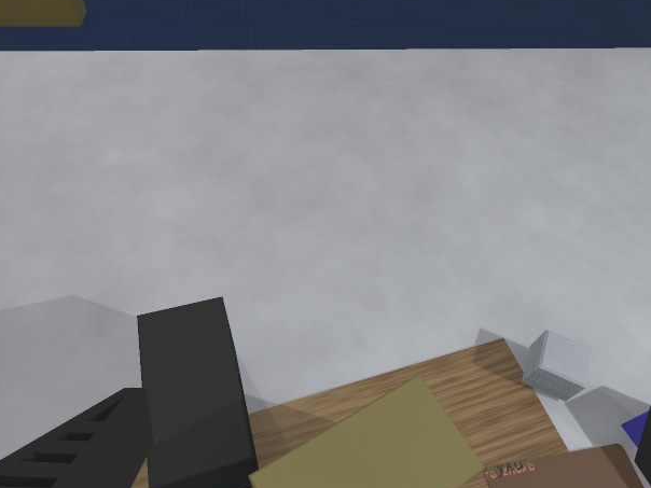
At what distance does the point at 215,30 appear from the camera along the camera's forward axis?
223.9 centimetres

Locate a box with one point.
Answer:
[376,455]

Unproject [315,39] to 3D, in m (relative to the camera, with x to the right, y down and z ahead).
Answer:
(-0.050, -1.006, 2.250)

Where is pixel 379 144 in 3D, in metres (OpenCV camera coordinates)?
(0.049, -0.089, 0.410)

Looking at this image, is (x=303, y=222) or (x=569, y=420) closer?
(x=569, y=420)

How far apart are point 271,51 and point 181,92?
112 mm

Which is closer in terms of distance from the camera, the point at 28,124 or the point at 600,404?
the point at 600,404

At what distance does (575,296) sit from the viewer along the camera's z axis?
12.82 inches

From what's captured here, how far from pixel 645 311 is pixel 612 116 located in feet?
0.756

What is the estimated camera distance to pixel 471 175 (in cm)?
39.4

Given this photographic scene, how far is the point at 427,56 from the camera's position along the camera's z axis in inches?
19.73

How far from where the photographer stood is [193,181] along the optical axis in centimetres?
37.0

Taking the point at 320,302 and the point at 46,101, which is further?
the point at 46,101

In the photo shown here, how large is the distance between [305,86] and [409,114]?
106 mm

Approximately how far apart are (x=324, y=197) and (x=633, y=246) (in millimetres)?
246

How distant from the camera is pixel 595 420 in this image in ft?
0.898

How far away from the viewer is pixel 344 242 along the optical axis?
0.342 meters

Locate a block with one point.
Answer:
[556,365]

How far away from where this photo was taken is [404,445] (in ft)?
0.544
